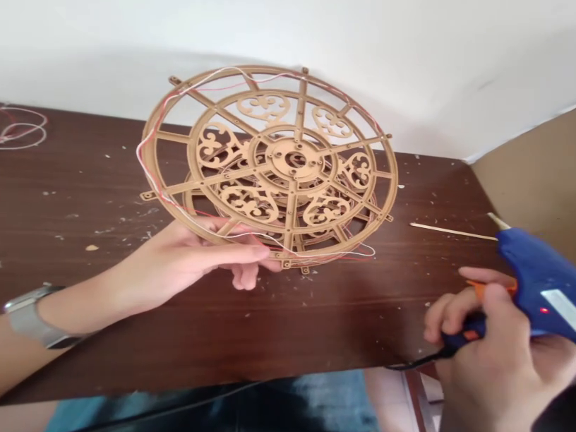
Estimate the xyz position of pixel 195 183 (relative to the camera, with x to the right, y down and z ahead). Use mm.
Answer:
(-80, -37, 200)

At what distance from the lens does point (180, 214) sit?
19.3cm

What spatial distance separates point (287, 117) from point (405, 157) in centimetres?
27.6

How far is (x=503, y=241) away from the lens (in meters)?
0.17

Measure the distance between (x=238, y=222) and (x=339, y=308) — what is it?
0.567 ft

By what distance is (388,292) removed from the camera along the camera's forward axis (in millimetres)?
276

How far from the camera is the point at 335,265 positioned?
0.28 metres

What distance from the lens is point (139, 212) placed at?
27.1 centimetres

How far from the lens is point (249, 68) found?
0.22 metres

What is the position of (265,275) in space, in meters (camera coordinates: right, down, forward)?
(-0.025, 0.087, 0.258)

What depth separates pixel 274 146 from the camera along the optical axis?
8.77 inches

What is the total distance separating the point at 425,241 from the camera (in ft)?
1.06

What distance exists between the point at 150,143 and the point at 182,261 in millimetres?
129

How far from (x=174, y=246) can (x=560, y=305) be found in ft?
0.87

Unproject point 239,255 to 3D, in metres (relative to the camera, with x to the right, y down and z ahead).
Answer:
(-0.038, 0.042, 0.186)

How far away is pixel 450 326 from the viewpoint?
6.88 inches

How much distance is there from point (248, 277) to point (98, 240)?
0.18 meters

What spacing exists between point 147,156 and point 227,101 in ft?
0.33
